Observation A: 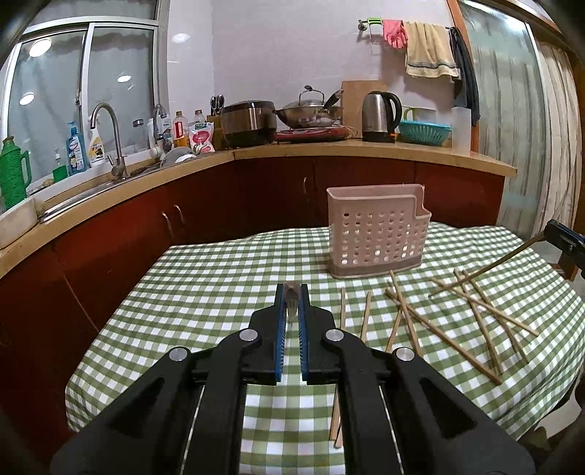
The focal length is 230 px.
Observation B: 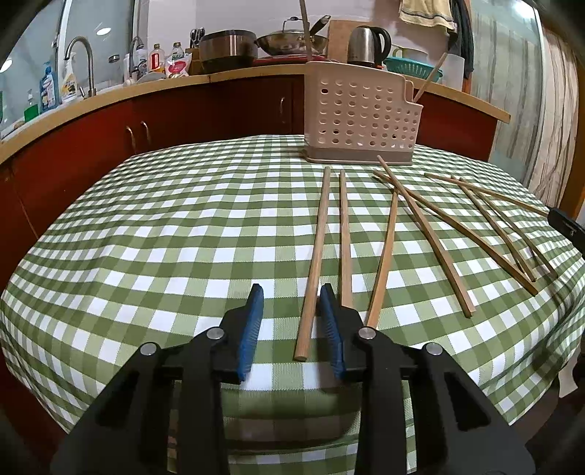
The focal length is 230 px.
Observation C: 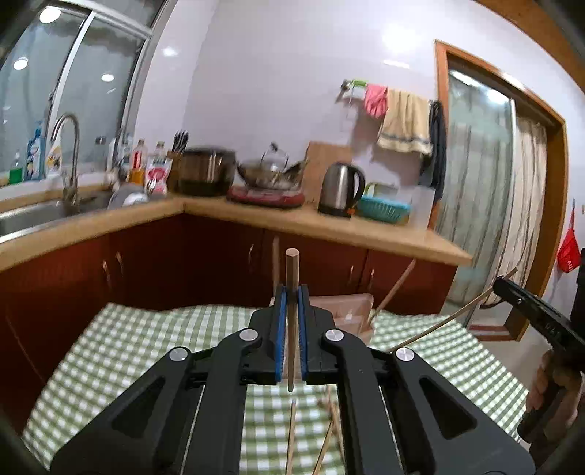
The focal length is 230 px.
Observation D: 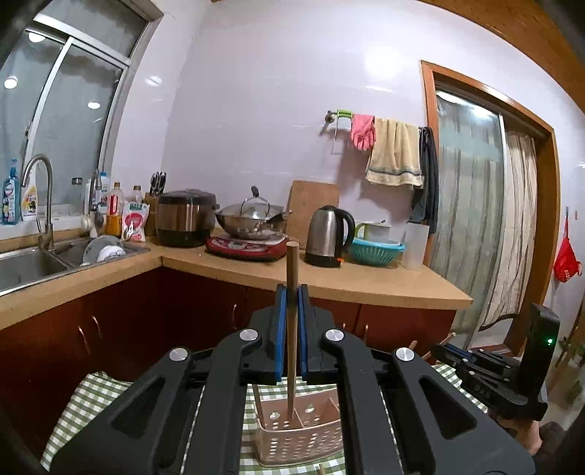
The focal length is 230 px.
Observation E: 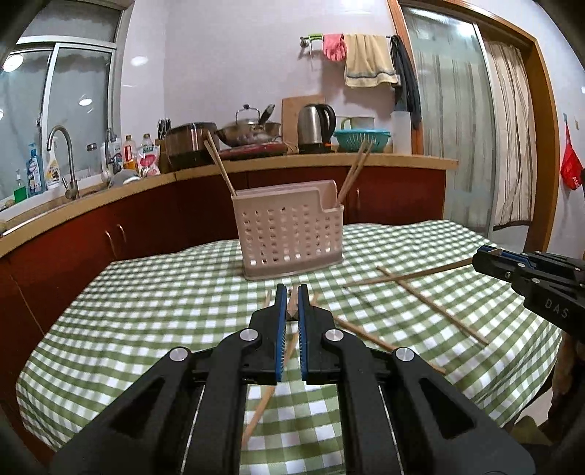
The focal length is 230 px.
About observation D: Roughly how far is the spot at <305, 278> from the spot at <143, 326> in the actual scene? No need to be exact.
About 619 millimetres, straight-line.
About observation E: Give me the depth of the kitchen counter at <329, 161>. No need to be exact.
It's roughly 718 millimetres from the lens.
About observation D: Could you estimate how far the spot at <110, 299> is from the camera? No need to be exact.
The camera is 499 millimetres from the spot at <110, 299>.
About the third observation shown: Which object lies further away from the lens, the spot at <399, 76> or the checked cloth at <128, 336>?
the spot at <399, 76>
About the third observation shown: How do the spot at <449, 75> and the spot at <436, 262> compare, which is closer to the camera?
It looks like the spot at <436, 262> is nearer.
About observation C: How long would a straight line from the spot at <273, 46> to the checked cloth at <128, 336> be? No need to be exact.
Around 1676 millimetres.
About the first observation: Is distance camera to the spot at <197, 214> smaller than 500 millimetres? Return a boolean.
False
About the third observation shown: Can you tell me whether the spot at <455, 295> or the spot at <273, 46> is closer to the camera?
The spot at <273, 46>, by the look of it.
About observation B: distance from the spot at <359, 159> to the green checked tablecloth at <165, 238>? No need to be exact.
It comes to 274 millimetres.
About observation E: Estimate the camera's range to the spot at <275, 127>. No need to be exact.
Looks like 1003 millimetres.
